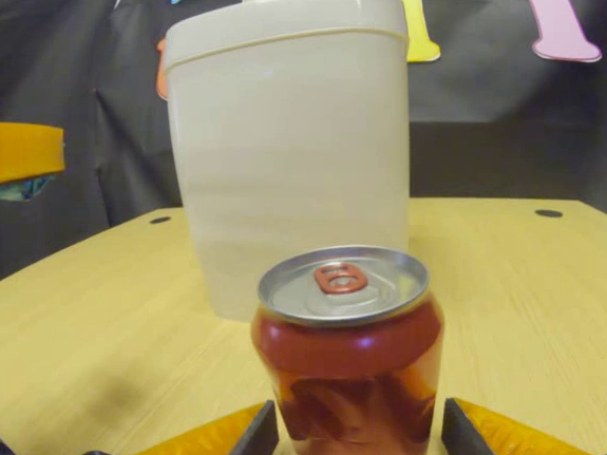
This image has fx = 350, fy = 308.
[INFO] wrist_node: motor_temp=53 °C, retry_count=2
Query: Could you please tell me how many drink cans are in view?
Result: There is one drink can in view.
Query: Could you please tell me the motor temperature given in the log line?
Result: The motor temperature in the log line is 53 °C.
Query: Please give distance of the can located at 347,371 from the bin located at 289,144.
Result: 18.6cm
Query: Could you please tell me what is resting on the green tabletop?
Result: The tabletop is actually light wood-coloured, not green; a can and a white container are on it.
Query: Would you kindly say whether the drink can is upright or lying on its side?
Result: The drink can is standing upright.
